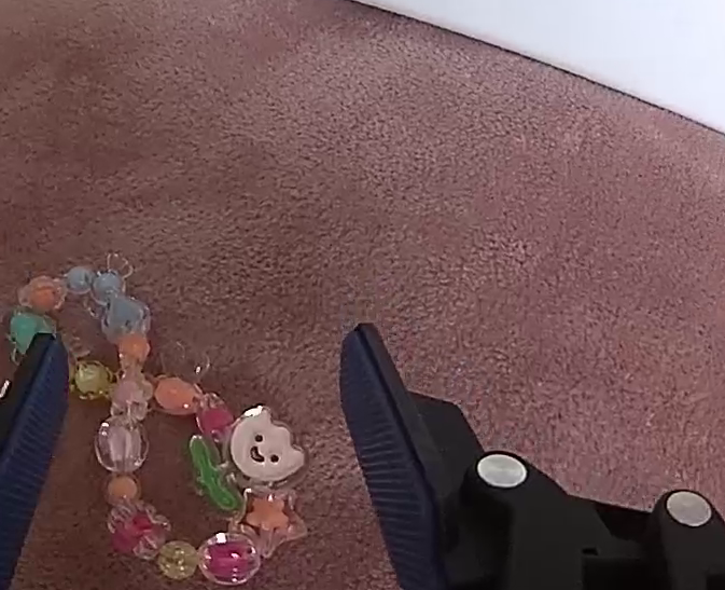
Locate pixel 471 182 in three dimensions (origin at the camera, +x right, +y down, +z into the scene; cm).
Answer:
(3.1, -3.0, 18.2)

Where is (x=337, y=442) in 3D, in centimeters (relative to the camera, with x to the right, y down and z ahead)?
(-0.4, 3.2, 14.2)

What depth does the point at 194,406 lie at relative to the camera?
141 mm

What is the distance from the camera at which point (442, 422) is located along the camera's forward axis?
10.1 centimetres

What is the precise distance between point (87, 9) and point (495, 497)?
7.33 inches

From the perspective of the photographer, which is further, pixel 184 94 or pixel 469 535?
pixel 184 94

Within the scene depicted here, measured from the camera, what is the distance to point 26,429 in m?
0.085

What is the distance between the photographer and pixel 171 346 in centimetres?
14.7

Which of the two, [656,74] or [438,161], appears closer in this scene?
[438,161]

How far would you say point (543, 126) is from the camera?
0.198 metres

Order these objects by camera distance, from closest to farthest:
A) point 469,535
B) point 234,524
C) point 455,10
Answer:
point 469,535, point 234,524, point 455,10

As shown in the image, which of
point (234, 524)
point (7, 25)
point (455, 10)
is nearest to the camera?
point (234, 524)

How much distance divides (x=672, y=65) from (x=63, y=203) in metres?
0.203

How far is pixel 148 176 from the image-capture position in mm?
166

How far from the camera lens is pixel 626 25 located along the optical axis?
196 millimetres

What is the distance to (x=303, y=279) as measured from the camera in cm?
16.0

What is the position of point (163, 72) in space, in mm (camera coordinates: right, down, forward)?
(-58, -66, 182)

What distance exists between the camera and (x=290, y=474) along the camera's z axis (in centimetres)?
13.6

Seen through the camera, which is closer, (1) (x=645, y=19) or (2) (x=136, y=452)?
(2) (x=136, y=452)

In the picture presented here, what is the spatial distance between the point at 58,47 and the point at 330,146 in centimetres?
8.9

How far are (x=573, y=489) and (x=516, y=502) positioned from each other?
69mm

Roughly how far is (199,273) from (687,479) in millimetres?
133

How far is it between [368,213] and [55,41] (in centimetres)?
11.0
